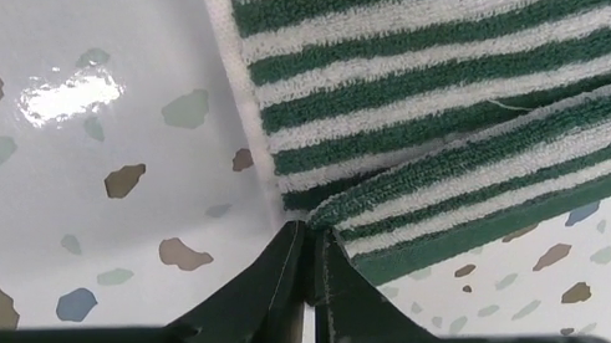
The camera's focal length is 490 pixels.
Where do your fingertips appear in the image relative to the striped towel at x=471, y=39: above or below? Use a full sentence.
The fingertips appear below the striped towel at x=471, y=39 in the image.
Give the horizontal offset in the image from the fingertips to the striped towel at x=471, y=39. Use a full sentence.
Lining my fingers up with the striped towel takes a sideways move of 50 mm right.
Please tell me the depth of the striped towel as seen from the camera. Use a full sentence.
The striped towel appears at a camera distance of 148 mm.
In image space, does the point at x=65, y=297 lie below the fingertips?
Yes.
